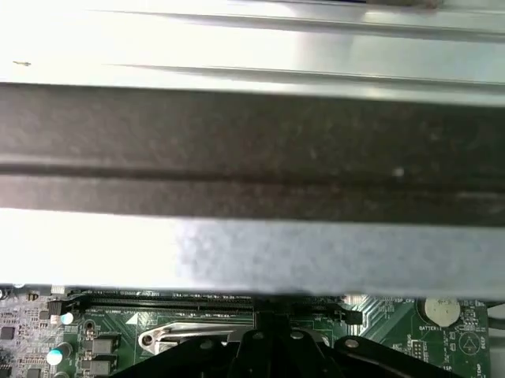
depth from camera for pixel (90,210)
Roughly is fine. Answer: 6 cm
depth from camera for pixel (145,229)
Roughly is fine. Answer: 6 cm
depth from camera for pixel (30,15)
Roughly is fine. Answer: 21 cm
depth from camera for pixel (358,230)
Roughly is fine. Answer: 6 cm
